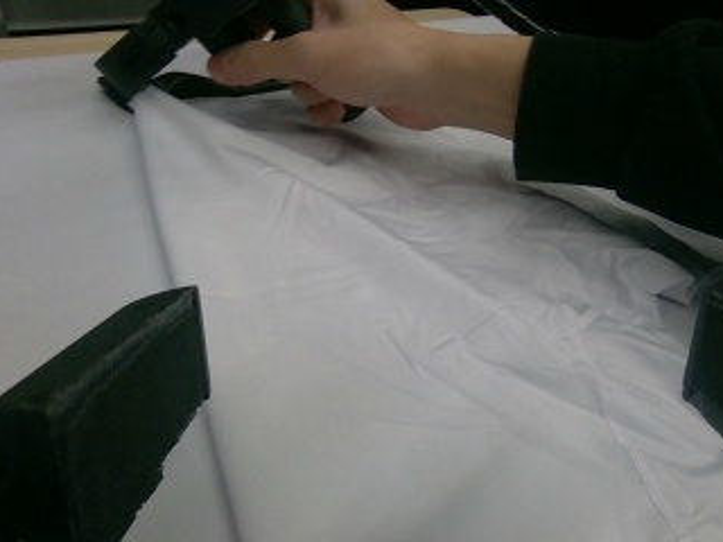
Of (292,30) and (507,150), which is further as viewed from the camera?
(507,150)

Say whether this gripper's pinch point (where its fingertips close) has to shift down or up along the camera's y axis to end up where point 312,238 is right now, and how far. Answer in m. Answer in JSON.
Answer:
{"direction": "up", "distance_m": 0.024}

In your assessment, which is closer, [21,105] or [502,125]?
[502,125]

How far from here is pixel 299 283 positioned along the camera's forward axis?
219 mm

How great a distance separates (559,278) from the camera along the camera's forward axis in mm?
240

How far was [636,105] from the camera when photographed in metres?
0.223

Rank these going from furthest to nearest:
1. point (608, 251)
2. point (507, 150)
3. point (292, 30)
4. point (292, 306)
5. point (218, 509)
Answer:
point (507, 150) > point (292, 30) > point (608, 251) > point (292, 306) > point (218, 509)

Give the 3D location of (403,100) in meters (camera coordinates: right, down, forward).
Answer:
(0.024, -0.094, 0.270)

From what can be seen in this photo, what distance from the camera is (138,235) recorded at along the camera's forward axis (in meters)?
0.231

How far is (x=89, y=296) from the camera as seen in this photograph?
20.1 centimetres

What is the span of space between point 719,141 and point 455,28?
0.427m

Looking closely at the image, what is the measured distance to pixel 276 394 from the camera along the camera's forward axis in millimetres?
177

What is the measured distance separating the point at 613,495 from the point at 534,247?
0.131 m

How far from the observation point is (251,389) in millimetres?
178

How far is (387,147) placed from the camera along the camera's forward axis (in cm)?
31.8

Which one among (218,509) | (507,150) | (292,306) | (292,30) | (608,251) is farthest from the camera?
(507,150)

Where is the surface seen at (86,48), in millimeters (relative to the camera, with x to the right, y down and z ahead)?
(-225, -184, 422)

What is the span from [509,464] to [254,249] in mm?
143

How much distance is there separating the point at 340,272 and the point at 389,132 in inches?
5.80

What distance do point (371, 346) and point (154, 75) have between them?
0.719 ft

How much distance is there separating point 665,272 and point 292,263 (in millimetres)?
187

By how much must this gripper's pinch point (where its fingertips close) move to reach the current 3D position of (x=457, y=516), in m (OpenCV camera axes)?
(0.011, 0.070, 0.040)

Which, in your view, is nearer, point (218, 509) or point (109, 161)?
point (218, 509)

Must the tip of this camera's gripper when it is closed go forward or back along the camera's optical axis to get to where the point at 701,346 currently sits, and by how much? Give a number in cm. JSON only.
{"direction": "back", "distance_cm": 3.2}

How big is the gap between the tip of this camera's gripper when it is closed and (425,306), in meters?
0.106

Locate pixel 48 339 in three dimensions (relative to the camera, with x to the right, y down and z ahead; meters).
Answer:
(-0.111, 0.025, 0.184)

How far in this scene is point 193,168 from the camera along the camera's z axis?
0.272m
